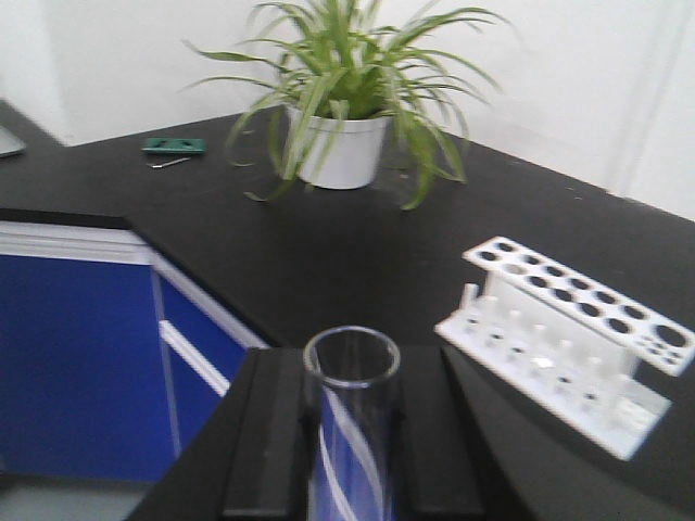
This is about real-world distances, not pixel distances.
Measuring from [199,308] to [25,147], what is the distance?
0.462 metres

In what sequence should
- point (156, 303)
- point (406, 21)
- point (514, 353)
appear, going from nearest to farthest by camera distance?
1. point (514, 353)
2. point (156, 303)
3. point (406, 21)

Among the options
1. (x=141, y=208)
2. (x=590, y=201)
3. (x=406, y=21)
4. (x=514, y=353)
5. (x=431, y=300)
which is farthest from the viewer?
(x=406, y=21)

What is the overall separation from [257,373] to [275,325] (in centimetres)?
50.2

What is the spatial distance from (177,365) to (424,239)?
0.489 meters

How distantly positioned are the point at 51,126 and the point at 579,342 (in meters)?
0.961

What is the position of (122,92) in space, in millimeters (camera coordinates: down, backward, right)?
(-279, -999, -419)

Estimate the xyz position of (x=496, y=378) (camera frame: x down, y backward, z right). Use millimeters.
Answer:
(140, -556, 153)

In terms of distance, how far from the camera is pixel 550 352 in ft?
1.798

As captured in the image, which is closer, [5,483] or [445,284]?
[445,284]

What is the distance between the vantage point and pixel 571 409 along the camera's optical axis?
0.520m

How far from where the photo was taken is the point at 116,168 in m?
0.914

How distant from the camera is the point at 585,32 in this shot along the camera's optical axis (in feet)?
3.120

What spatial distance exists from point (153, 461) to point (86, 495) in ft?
0.790

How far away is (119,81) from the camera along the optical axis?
989mm

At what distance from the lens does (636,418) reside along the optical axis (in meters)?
0.511

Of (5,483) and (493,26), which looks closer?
(493,26)

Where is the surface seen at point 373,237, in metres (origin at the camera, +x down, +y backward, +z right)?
(-0.009, -0.785, 0.036)

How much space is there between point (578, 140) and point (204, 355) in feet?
2.551

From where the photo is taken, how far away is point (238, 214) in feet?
2.665

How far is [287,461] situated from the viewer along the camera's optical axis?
0.264 feet

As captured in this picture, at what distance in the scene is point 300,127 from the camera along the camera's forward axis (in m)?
0.725
